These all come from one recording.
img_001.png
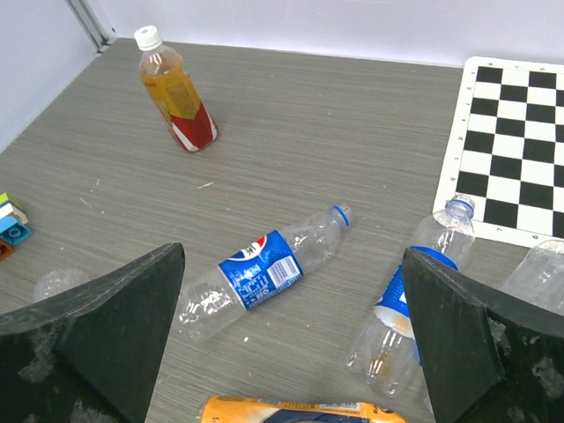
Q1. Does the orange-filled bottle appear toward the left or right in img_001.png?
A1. left

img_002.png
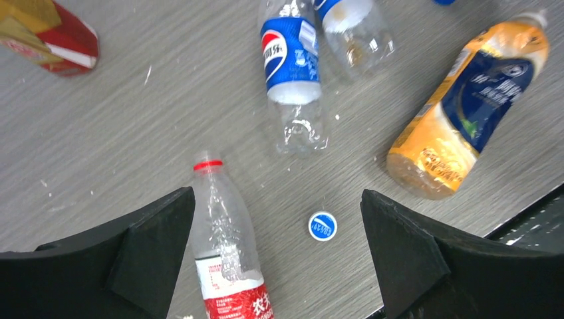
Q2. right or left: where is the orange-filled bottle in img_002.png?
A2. right

